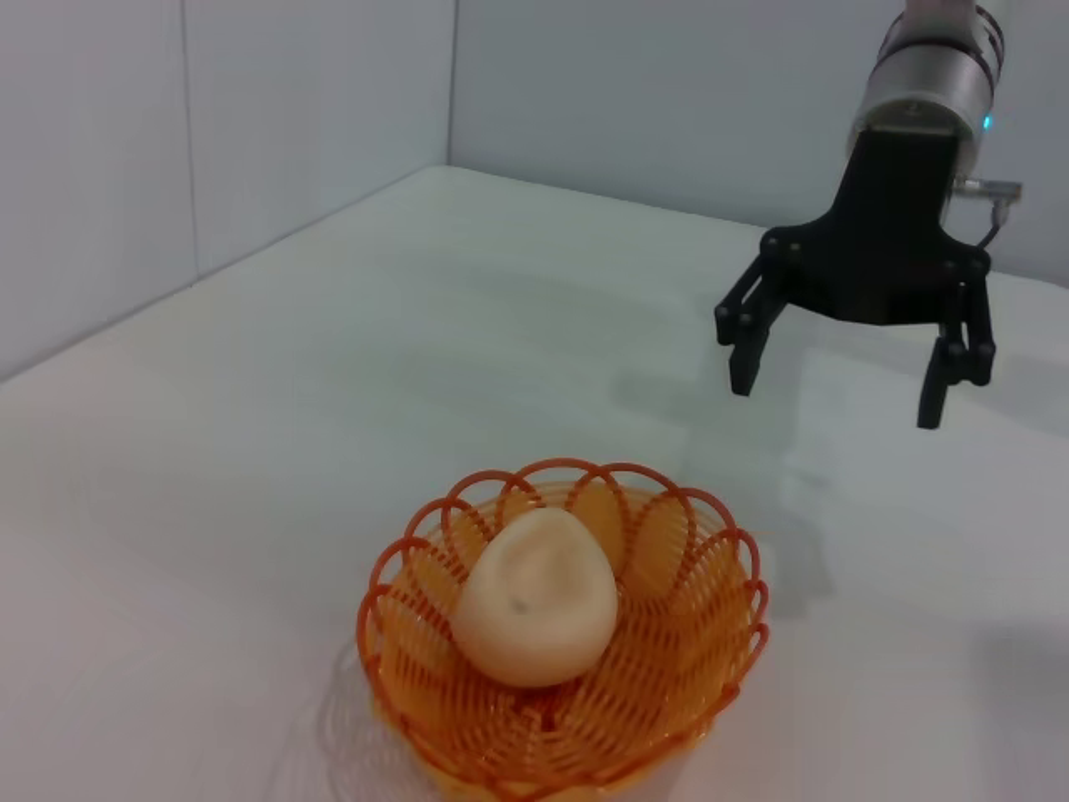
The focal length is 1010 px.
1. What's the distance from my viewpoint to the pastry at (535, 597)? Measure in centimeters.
34.3
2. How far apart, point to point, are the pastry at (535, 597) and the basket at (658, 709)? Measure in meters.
0.055
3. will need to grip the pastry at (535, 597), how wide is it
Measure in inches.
2.0
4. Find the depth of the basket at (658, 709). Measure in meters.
0.338
